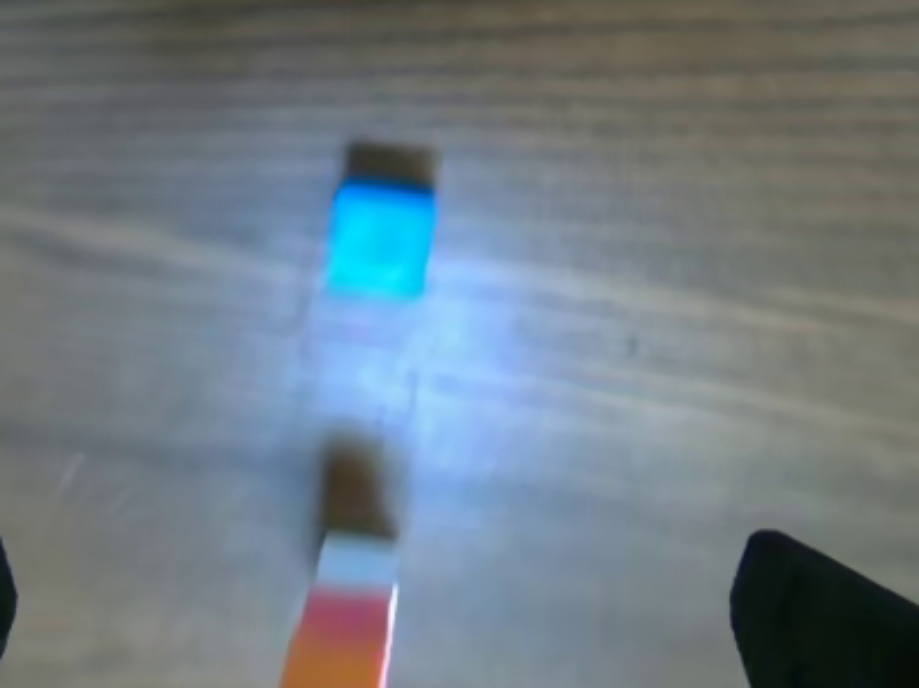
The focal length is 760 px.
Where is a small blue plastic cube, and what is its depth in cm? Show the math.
Position in the image: (382, 211)
Opposite edges: (374, 294), (388, 182)
Size in pixels = √((388 − 374)² + (294 − 182)²) = 113 px
True size ≈ 3.1 cm
Distance = focal length × true size ÷ size in pixels = 760 × 3.1 ÷ 113 = 20.8 cm
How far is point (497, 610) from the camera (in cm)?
27.2
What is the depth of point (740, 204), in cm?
22.4
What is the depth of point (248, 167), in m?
0.229
